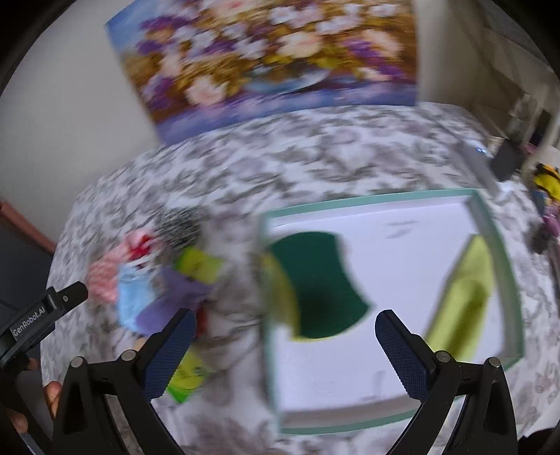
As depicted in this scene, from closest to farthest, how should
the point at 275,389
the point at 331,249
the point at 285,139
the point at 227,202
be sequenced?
the point at 275,389 < the point at 331,249 < the point at 227,202 < the point at 285,139

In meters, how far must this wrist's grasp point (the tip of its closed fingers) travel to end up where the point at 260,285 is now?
0.105

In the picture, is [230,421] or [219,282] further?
[219,282]

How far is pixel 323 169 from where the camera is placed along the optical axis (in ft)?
0.936

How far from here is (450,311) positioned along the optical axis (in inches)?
6.53

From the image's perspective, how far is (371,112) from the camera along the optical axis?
1.086 feet

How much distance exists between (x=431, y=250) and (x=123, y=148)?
726 millimetres

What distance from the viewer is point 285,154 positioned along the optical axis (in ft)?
0.997

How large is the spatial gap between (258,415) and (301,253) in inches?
6.84

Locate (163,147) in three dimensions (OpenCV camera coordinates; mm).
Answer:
(-290, -239, 423)

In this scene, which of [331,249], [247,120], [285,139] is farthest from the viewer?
[247,120]

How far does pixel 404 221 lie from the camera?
22.5cm

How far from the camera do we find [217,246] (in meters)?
0.263

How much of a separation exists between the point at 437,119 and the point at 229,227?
45.6 cm

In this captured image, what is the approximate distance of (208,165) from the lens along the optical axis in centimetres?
34.4

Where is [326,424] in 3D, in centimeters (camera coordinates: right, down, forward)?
(4.1, 17.1, 15.2)

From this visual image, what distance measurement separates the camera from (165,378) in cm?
6.6

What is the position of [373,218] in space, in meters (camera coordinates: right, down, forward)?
(0.105, -0.032, 0.234)

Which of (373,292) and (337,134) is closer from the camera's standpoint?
(373,292)

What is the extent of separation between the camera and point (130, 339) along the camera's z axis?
22.9 centimetres

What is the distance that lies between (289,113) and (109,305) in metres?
0.482

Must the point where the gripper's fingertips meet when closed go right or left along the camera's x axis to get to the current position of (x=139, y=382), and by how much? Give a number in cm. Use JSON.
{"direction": "left", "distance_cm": 5.1}

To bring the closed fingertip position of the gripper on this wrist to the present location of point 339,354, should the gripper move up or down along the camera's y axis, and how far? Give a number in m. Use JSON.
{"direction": "down", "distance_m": 0.066}

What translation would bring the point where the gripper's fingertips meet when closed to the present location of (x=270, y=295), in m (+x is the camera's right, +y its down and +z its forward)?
(-0.013, 0.009, 0.066)

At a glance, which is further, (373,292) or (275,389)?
(373,292)

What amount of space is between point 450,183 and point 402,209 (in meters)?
0.111

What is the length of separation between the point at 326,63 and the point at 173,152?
36.4 cm
